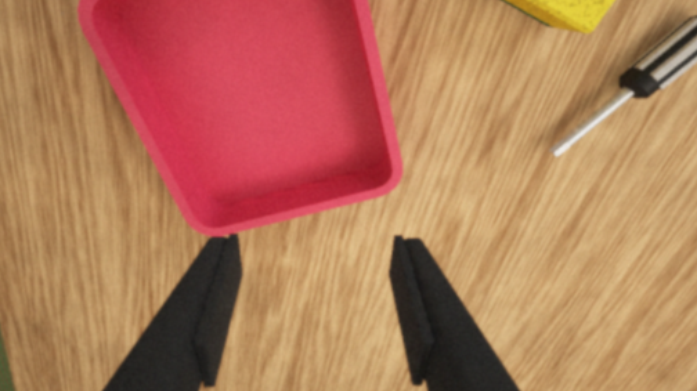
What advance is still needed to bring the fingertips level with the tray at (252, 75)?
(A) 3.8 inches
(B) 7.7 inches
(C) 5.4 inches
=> (C)
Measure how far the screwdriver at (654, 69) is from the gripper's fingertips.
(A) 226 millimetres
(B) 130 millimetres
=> (A)
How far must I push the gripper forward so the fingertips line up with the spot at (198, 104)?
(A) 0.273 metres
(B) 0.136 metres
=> (B)
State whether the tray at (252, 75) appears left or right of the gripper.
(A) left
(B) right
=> (A)
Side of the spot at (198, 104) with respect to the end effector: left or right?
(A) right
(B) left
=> (B)
